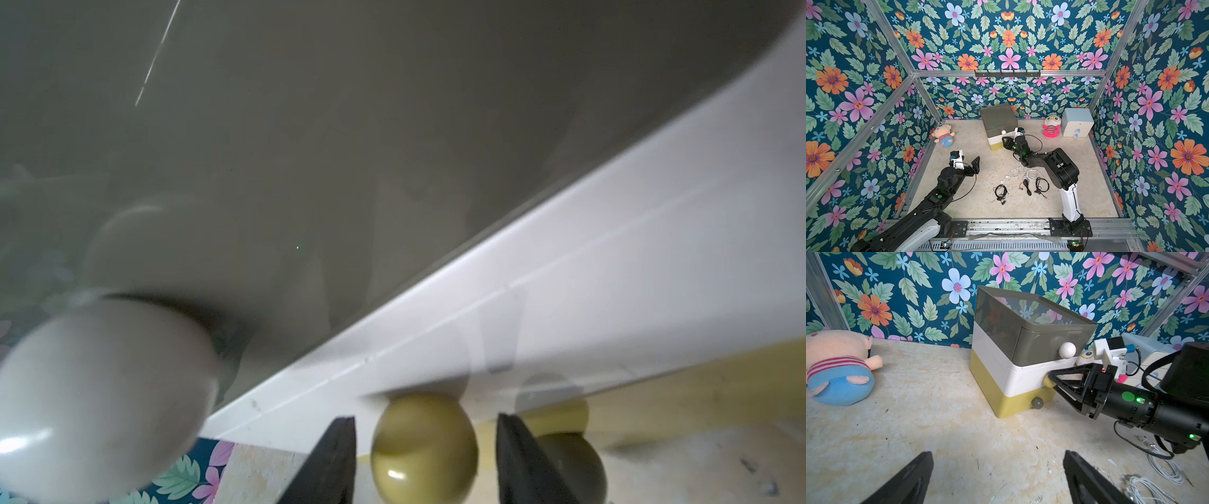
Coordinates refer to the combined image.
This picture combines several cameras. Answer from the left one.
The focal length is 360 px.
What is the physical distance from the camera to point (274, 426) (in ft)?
0.42

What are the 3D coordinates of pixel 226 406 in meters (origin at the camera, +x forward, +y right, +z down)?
(0.111, -0.053, 0.043)

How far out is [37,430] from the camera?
5.1 cm

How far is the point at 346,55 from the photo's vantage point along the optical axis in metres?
0.03

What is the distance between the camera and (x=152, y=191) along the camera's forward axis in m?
0.04

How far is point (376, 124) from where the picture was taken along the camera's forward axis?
37 millimetres

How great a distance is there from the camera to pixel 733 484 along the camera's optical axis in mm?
124

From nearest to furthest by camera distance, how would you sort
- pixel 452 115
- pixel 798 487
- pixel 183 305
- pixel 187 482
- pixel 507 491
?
pixel 452 115
pixel 183 305
pixel 507 491
pixel 798 487
pixel 187 482

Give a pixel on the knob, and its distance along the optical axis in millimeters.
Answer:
(423, 459), 86 millimeters

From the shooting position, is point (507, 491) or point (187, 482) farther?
point (187, 482)

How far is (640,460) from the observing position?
14.7cm

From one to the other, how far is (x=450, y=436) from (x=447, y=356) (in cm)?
2.3

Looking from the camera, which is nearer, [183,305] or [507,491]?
[183,305]

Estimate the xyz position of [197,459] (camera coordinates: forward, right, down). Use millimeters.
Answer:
(582, -317, 298)

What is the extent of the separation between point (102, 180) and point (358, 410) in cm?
8.8

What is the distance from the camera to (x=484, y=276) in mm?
55

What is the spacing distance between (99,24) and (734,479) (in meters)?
0.19

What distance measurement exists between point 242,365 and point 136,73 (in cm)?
6.6
